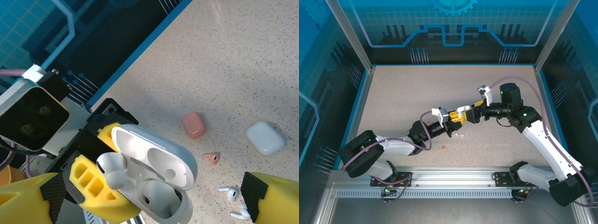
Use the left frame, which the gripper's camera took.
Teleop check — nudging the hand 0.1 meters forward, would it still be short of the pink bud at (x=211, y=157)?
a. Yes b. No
a

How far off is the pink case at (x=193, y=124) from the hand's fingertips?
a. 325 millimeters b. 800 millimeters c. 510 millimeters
a

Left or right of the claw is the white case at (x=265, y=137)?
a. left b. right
b

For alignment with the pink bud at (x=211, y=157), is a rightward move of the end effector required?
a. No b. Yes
b

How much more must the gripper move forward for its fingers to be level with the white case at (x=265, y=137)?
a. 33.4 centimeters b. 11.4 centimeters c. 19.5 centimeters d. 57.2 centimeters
c

